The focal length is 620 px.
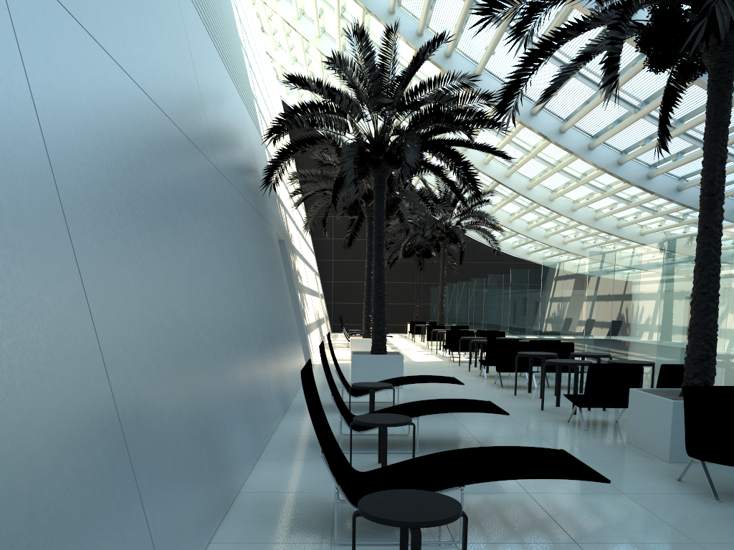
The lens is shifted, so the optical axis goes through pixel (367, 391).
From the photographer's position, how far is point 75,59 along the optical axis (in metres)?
3.53

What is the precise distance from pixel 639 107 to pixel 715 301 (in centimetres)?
1029

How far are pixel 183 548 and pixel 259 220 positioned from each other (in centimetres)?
856

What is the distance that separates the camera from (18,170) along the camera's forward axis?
8.47 feet

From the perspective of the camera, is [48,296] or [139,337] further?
[139,337]

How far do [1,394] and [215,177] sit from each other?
5.87m

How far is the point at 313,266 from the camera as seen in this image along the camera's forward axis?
100 feet

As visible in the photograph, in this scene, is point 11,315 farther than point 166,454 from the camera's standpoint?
No

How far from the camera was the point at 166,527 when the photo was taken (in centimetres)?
339

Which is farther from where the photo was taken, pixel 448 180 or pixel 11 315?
pixel 448 180

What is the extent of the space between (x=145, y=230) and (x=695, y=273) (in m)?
5.70

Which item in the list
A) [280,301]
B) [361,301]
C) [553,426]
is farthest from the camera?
[361,301]

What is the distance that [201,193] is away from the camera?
6.37m

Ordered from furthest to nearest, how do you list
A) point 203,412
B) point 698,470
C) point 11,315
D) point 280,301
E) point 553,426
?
point 280,301 → point 553,426 → point 698,470 → point 203,412 → point 11,315

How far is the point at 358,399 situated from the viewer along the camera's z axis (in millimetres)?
10498

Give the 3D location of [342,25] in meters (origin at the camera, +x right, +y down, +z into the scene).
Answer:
(-0.82, -12.48, 21.30)

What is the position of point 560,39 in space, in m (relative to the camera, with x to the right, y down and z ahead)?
(2.20, -3.99, 7.07)

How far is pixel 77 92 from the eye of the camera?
11.3 feet

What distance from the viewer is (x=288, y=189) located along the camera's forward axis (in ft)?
74.6

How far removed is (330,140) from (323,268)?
2502 centimetres

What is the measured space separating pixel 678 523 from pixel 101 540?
3.97 metres

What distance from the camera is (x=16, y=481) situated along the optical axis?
6.89 ft

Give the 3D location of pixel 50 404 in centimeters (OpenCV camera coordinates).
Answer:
(-123, 5, 243)
